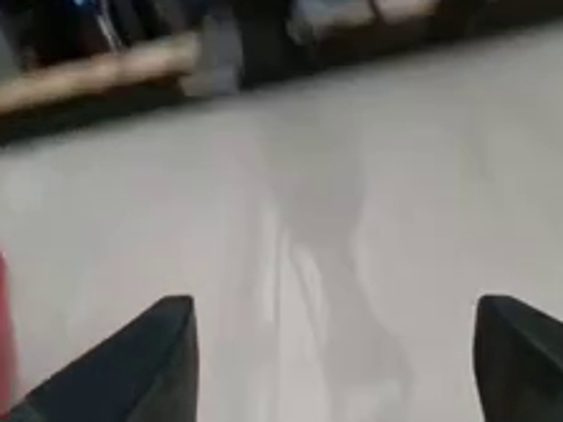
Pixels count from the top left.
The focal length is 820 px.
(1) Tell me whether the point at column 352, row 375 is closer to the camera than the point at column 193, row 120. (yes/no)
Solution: yes
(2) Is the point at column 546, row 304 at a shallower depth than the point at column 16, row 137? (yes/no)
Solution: yes
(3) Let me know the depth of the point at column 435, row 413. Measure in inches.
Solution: approximately 14.2in
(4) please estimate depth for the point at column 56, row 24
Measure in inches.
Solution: approximately 98.0in
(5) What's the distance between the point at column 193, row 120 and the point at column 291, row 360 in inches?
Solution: approximately 13.4in
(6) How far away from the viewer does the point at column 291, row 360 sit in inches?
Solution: approximately 16.4in
